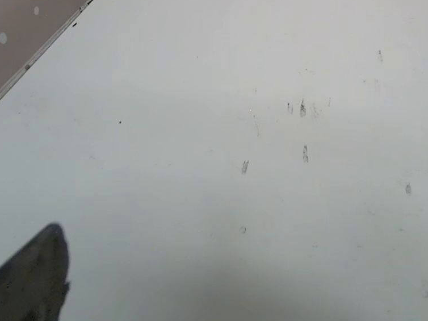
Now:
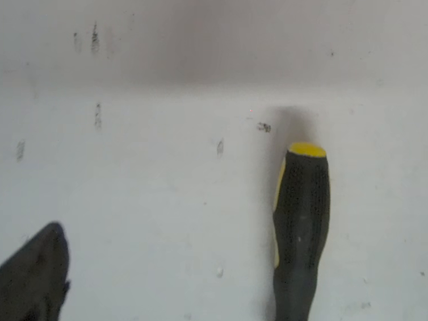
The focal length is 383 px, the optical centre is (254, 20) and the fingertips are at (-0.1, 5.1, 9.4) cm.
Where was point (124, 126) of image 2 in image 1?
[326, 163]
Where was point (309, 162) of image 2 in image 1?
out of view
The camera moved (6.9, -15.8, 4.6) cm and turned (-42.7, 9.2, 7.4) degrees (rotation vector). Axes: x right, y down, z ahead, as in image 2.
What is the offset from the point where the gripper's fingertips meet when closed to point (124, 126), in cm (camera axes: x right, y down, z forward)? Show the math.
In image 1: (326, 163)
Lens distortion: small
Corrected for the turn = (326, 163) rotated by (42.7, -9.2, -7.4) degrees = (260, -143)
Shift in y = -143 - 126 = -269 px
Pixels from centre = -143 - 20 = -163 px
Depth = (focal length · move down - pixels from centre · move ahead) / shift = (383 · (-15.8) - (-163) · 4.6) / (-269) = (-6051.4 - (-749.8)) / (-269) = -5301.6 / (-269) = 19.7 cm
Right of the camera ≈ -6.7 cm
Down from the camera ≈ 5.1 cm
From the fingertips = (right, down, depth) - fingertips = (-6.7, 5.1, 19.7) - (-0.1, 5.1, 9.4) = (-6.6, 0.0, 10.3) cm
Between the fingers? no
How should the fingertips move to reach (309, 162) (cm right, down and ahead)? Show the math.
In image 1: out of view, so can't triangulate
Depth by eye ≈ 16.8 cm
Right of the camera ≈ 2.4 cm
Down from the camera ≈ 5.9 cm
From the fingertips = (right, down, depth) - fingertips = (2.4, 5.9, 16.8) - (-0.1, 5.1, 9.4) = (2.5, 0.8, 7.4) cm
Between the fingers? no
